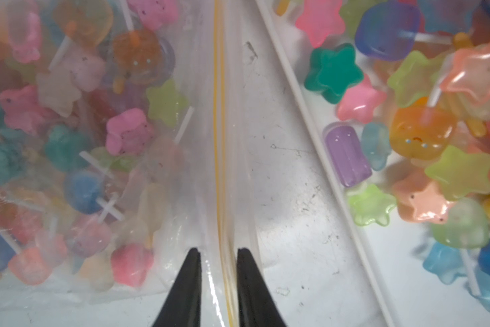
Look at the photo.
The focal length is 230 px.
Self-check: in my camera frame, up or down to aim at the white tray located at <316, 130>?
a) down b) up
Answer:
b)
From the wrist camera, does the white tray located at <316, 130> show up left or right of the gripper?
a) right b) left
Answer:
a)
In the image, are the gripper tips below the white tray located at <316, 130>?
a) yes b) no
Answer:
a)
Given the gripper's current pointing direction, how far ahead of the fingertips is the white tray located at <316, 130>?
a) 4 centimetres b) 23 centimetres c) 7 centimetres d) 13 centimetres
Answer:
a)
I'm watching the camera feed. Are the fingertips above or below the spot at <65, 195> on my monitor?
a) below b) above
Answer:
a)
